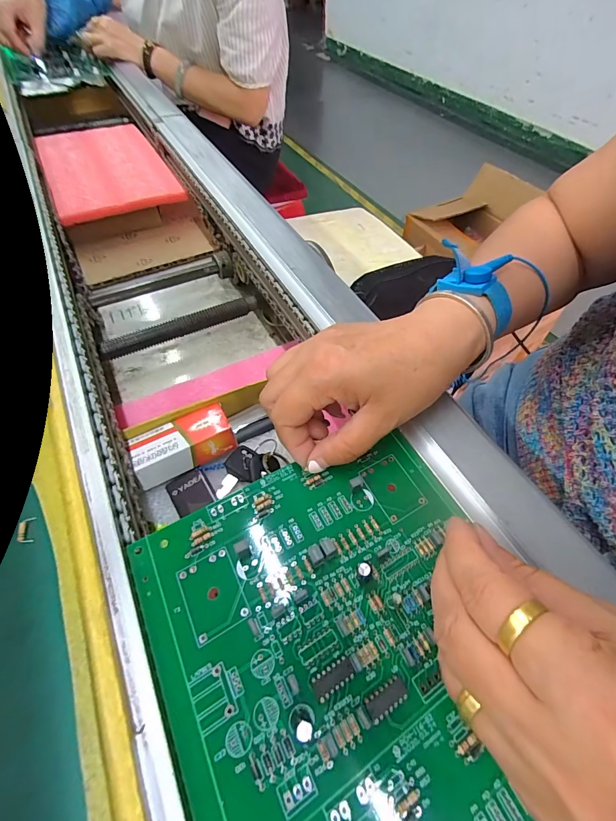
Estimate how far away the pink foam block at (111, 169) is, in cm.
57.3
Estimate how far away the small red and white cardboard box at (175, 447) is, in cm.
30.5
